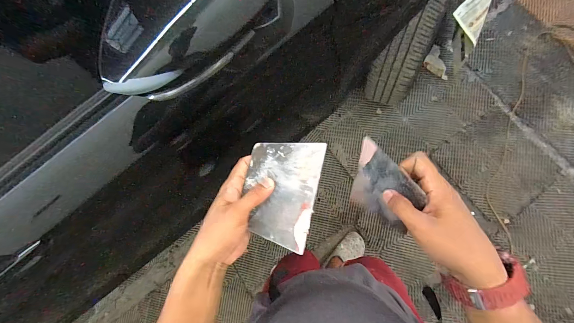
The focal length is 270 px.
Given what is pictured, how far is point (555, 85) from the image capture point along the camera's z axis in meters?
1.307

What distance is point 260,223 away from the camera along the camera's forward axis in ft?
1.159

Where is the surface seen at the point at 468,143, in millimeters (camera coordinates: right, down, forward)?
(878, -88, 1312)

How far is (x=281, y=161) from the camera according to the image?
1.230ft

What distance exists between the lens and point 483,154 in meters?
1.319

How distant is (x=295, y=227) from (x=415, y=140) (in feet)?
4.073

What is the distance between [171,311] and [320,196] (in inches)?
46.45

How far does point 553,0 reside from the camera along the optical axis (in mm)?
1303

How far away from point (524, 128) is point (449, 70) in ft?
1.451

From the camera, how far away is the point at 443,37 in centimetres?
136.4

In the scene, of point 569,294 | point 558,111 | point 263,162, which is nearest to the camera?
point 263,162

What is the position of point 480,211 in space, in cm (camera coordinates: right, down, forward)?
(92.4, 23.9, 129.5)

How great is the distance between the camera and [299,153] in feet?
1.232

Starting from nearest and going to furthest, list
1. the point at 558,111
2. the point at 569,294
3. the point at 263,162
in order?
the point at 263,162 < the point at 569,294 < the point at 558,111

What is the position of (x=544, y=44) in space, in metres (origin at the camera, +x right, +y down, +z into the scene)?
(1.253, -0.568, 1.319)

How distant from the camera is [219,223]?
0.327 m

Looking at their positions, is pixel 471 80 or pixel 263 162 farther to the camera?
pixel 471 80

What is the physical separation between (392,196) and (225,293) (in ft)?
4.200

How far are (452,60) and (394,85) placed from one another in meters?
0.563

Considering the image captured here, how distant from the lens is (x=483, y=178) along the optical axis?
1315 mm

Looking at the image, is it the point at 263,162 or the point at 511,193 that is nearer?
the point at 263,162

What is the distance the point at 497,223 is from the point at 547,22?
100.4 centimetres
